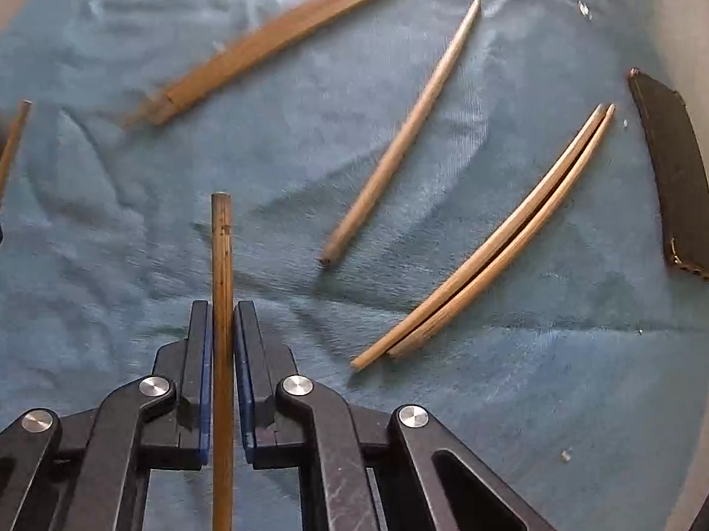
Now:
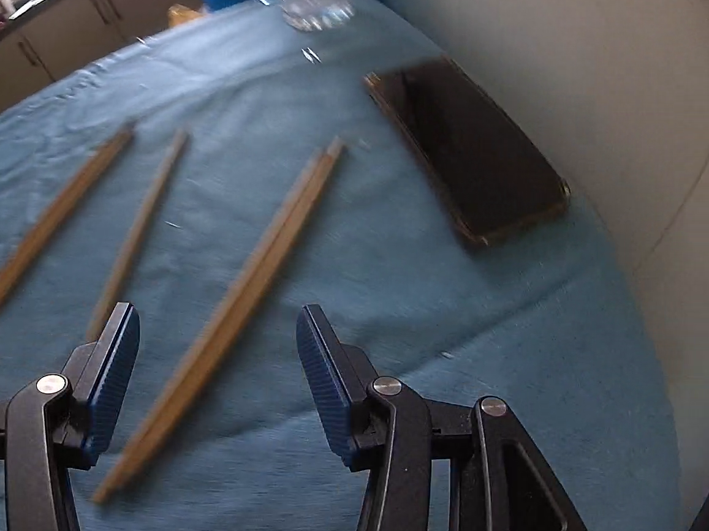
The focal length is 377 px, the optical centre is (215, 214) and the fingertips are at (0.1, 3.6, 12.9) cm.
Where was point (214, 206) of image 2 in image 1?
[514, 94]
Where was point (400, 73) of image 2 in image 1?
[652, 83]
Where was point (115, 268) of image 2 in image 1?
[423, 99]
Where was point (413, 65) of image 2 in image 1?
[660, 84]
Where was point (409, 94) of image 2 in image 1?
[659, 107]
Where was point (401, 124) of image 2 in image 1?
[647, 126]
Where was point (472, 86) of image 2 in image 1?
[692, 138]
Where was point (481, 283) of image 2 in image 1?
[666, 294]
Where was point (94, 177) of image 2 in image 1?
out of view
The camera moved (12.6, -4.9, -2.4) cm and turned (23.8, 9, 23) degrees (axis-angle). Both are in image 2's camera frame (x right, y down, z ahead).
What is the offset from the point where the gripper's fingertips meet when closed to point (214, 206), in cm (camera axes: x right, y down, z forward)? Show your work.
Same point in image 1: (514, 94)
Lens distortion: too large to triangulate
Depth by eye ≈ 24.3 cm
Right of the camera = (x - centre x) · depth / focal length = (214 - 215) · 24.3 / 377 = -0.1 cm
Down from the camera = (y - centre y) · depth / focal length = (206 - 214) · 24.3 / 377 = -0.5 cm
From the fingertips = (right, down, depth) - fingertips = (-0.1, -0.5, 24.3) - (0.1, 3.6, 12.9) = (-0.2, -4.1, 11.4) cm
Is that point where the fingertips would close? no
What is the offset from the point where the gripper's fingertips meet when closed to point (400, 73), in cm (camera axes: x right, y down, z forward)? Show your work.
Same point in image 1: (652, 83)
Lens distortion: too large to triangulate
Depth by eye ≈ 25.2 cm
Right of the camera ≈ 14.3 cm
Down from the camera ≈ -11.0 cm
From the fingertips = (right, down, depth) - fingertips = (14.3, -11.0, 25.2) - (0.1, 3.6, 12.9) = (14.2, -14.6, 12.3) cm
Is that point where the fingertips would close? no
